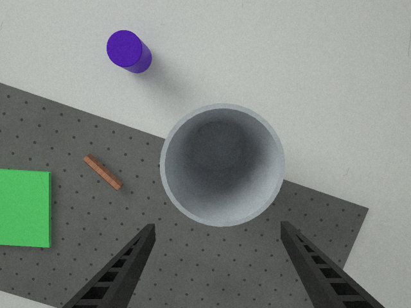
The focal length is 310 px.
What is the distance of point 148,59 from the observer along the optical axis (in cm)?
27.6

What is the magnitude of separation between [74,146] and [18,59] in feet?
0.305

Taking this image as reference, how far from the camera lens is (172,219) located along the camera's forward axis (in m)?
0.309

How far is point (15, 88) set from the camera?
0.959 ft

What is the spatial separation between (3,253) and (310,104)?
1.100ft

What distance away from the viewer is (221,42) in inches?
11.29

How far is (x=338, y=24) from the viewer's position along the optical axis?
284 millimetres

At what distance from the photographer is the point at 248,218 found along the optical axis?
19.2cm

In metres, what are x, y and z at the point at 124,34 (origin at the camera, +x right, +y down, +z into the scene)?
(-0.063, -0.092, 0.244)

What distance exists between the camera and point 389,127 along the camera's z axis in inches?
11.70

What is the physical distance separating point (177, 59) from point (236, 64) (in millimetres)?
55

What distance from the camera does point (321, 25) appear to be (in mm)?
284

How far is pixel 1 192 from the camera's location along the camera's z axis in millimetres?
301

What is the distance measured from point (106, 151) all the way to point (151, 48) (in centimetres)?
10.5

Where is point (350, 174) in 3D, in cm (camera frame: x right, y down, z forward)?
(14.2, 2.0, 30.4)

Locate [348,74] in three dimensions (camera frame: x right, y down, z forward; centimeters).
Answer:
(13.3, -7.5, 29.0)

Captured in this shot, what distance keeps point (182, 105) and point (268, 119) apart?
0.273ft
